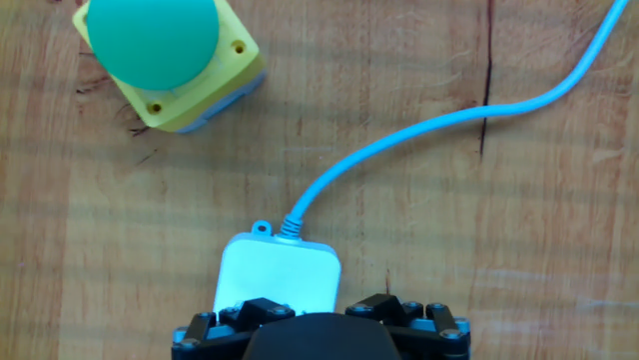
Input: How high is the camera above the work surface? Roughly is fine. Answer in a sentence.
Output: The camera is at 0.31 m.
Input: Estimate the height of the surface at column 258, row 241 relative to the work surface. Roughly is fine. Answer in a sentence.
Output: It's 0.03 m up.
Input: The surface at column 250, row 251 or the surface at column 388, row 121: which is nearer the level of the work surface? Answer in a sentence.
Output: The surface at column 388, row 121 is lower.
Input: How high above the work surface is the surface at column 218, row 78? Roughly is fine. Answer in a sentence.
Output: Its height is 0.07 m.
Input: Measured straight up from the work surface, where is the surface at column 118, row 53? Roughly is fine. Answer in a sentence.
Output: Its height is 0.09 m.
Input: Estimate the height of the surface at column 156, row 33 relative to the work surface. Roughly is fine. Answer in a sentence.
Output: Its height is 0.09 m.
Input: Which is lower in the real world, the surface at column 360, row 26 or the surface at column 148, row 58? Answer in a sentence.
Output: It's the surface at column 360, row 26.
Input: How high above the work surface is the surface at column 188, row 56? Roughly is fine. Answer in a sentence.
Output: It's 0.09 m up.
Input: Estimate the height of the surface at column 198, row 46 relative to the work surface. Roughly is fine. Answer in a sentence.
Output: Its height is 0.09 m.
